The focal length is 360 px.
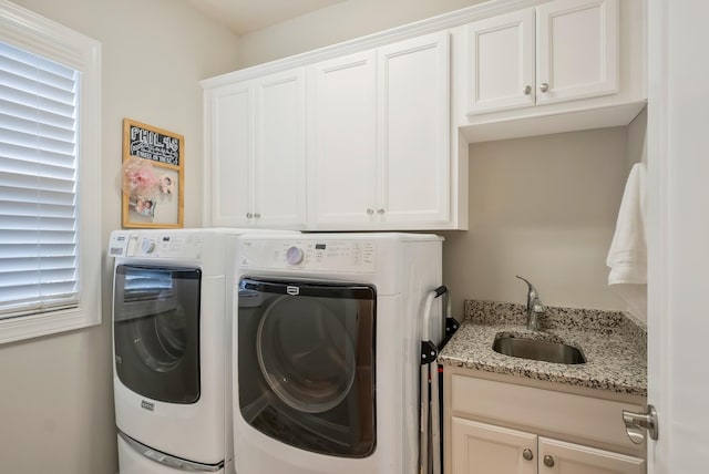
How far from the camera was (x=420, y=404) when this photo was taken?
1.38 metres

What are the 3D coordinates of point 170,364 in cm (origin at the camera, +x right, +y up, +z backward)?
(-80, -56, -157)

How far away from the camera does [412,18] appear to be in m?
2.13

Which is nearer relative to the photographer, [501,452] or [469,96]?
[501,452]

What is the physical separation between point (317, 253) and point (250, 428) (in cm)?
76

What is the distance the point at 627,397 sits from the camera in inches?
46.4

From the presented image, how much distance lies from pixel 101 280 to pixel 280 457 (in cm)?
128

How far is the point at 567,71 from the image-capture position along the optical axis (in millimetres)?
1490

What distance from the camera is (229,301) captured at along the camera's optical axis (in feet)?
5.08

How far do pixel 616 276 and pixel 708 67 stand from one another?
3.55 feet

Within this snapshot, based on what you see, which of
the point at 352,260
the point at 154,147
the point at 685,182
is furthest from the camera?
the point at 154,147

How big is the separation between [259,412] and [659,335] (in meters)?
1.30

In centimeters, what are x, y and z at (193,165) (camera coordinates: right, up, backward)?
(-105, 46, -236)

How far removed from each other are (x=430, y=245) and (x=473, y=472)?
0.91 m

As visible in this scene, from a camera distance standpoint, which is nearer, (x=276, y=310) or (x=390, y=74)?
(x=276, y=310)

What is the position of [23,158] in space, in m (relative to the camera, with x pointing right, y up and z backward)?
(-1.43, 0.34, -1.57)

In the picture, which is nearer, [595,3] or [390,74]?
[595,3]

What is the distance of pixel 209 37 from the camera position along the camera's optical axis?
2469 millimetres

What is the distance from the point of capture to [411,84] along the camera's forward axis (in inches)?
70.5

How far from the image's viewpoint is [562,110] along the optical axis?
4.98 feet

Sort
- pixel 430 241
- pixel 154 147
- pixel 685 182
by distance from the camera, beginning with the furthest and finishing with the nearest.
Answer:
pixel 154 147 → pixel 430 241 → pixel 685 182

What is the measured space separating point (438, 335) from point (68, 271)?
178cm

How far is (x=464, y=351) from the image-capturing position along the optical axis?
1.50 m
